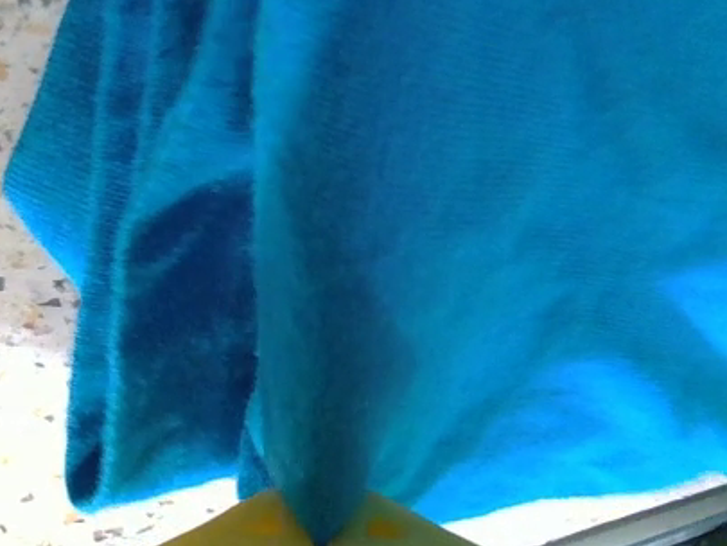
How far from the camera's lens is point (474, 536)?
8.59 inches

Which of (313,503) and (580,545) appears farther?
(580,545)

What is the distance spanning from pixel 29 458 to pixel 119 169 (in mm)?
60

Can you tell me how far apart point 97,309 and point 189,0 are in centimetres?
4.3

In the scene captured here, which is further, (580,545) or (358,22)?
(580,545)

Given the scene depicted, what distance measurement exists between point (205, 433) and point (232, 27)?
2.59 inches

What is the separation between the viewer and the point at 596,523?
263 millimetres

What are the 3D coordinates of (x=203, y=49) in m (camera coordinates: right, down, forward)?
(-0.020, -0.027, 0.084)

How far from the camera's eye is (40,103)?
0.281ft

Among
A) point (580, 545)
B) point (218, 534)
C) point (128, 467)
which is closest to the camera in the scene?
point (218, 534)

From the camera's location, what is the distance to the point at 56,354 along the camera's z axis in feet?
0.360

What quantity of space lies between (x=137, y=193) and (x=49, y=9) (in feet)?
0.082

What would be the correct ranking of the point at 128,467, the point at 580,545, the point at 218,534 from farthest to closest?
the point at 580,545 > the point at 128,467 > the point at 218,534

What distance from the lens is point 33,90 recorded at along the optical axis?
3.46 inches

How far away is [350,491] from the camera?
8.8cm

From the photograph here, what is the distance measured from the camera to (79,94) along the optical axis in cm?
8.6

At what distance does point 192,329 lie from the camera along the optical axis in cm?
10.4

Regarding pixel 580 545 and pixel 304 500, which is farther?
pixel 580 545

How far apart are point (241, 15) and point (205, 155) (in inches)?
0.71

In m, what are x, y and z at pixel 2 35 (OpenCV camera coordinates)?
(-0.045, -0.029, 0.083)

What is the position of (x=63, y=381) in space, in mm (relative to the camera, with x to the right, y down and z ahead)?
(-50, 18, 113)

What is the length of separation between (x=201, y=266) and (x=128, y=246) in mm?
12

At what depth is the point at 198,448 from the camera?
0.116m
